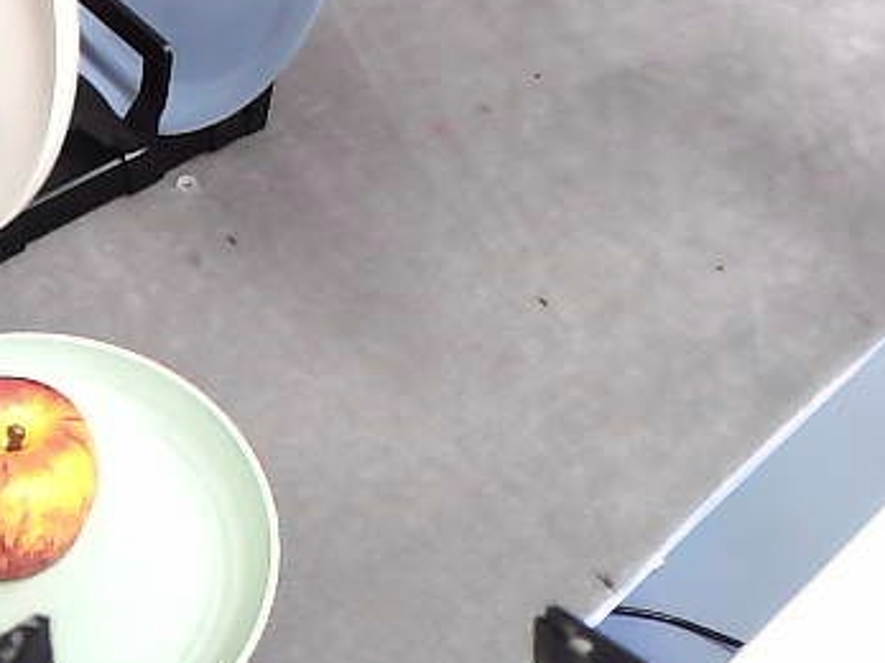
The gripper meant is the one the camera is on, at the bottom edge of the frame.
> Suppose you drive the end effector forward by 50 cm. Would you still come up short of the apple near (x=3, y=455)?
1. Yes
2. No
2. No
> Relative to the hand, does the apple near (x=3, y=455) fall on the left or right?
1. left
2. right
1. left
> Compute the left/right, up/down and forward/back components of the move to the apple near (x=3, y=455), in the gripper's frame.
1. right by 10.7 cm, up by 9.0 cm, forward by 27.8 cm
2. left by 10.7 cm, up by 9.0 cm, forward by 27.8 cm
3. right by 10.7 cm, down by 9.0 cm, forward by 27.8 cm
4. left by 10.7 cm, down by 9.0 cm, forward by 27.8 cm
4. left by 10.7 cm, down by 9.0 cm, forward by 27.8 cm
